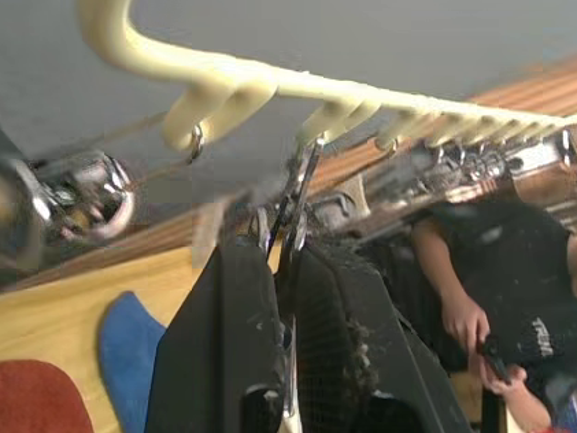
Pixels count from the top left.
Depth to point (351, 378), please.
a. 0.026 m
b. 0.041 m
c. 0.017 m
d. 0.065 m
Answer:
d.
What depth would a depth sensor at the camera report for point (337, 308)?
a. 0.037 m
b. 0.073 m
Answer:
b.
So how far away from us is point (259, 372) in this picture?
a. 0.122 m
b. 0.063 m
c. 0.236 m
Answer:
b.
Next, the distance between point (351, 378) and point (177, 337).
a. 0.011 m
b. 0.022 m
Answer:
b.
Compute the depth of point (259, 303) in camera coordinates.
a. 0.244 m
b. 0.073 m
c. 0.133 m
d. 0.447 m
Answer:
b.
